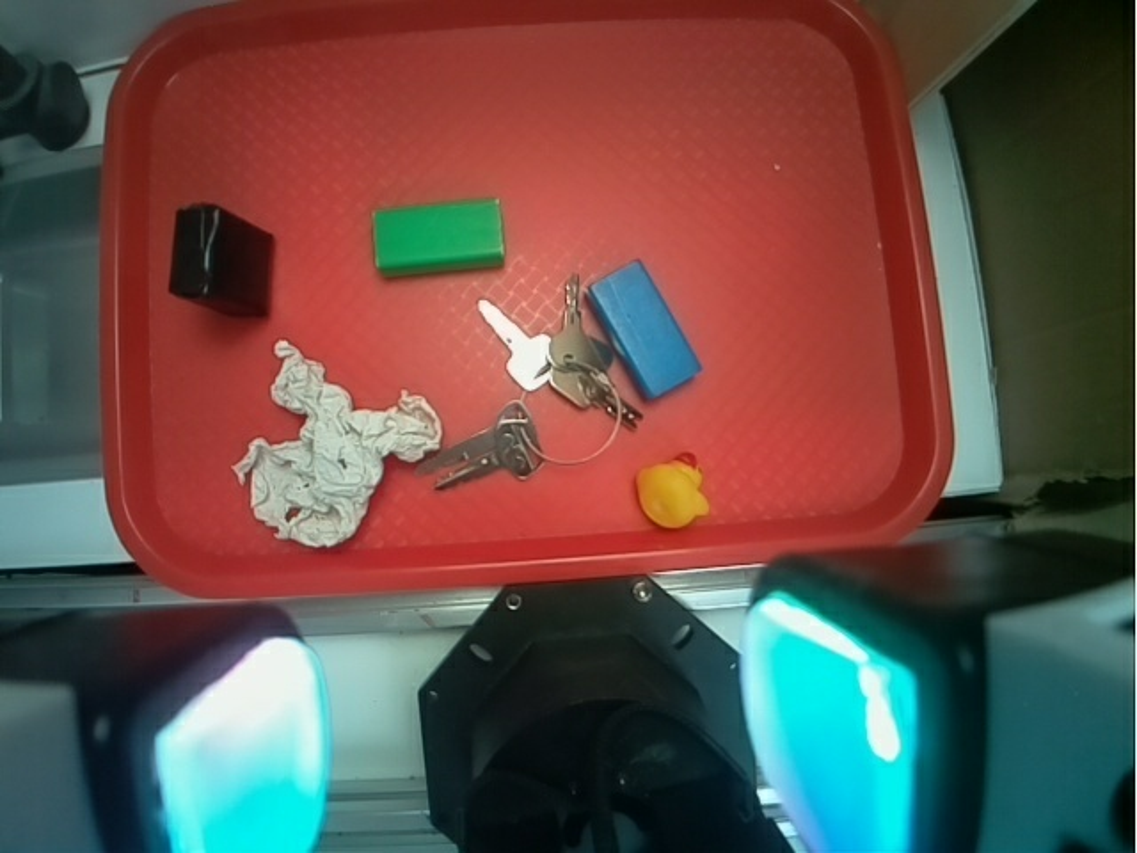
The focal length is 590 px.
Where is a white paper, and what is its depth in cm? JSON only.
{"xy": [329, 455], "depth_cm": 27.6}
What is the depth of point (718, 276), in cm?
30.3
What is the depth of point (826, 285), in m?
0.304
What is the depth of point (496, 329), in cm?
29.7
